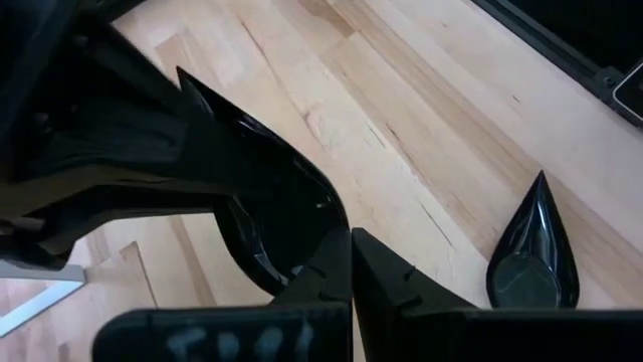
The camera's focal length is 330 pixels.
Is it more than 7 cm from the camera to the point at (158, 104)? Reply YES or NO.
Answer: YES
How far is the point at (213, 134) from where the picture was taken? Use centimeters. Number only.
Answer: 11.3
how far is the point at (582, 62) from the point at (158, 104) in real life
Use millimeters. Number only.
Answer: 295
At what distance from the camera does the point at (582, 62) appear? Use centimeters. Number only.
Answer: 24.6
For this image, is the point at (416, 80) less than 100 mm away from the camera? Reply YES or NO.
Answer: NO
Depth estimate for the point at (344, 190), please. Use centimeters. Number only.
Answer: 25.2
